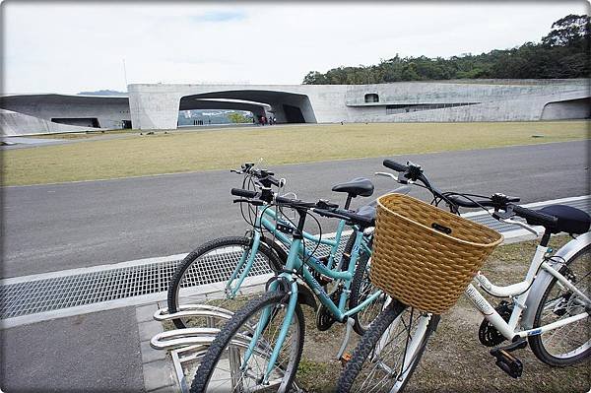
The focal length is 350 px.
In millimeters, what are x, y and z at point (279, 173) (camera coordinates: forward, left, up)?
(9164, 431, 601)

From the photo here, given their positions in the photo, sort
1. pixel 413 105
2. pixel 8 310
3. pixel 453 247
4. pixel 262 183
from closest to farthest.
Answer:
pixel 453 247 < pixel 262 183 < pixel 8 310 < pixel 413 105

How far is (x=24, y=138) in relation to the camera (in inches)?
1287

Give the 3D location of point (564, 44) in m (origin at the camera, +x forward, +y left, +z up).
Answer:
(57.53, -44.85, 25.25)

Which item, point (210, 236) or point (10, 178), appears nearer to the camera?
point (210, 236)

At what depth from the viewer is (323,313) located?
2.53 metres

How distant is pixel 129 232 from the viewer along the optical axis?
5.10 meters

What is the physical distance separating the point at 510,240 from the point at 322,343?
305cm

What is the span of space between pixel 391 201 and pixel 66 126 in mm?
54357

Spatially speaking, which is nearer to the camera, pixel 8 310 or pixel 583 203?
pixel 8 310

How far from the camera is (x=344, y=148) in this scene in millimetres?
15164

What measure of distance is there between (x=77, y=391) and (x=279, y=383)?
1.31 m

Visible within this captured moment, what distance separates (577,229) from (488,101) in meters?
47.4

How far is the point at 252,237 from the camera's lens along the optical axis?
2303 millimetres

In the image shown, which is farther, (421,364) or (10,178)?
(10,178)

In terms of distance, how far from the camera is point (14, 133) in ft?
125

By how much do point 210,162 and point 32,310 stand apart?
9.07m

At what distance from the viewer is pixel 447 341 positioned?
2.62 meters

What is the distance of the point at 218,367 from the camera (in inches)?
75.2

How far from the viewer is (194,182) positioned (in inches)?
329

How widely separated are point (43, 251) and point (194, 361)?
11.5 feet

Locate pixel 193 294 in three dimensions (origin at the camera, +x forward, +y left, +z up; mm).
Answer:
(3236, 955, -913)

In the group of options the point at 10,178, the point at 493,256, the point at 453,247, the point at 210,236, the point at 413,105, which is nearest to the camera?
the point at 453,247
